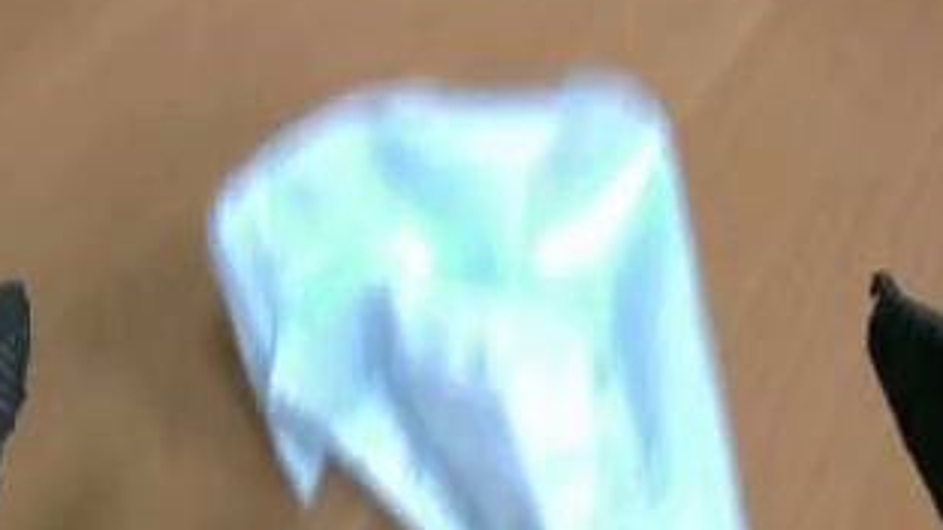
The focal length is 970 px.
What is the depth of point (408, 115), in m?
0.208
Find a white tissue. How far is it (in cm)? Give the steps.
Pixel: (456, 269)
Edge pixels: (269, 421), (709, 336)
Size in the image = √((709 - 269)² + (421 - 336)²) = 448 px
Physical size ≈ 10.5 cm
Depth = focal length × physical size / size in the image = 970 × 10.5 / 448 = 22.7 cm
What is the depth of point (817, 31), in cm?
30.0
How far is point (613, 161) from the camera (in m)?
0.232
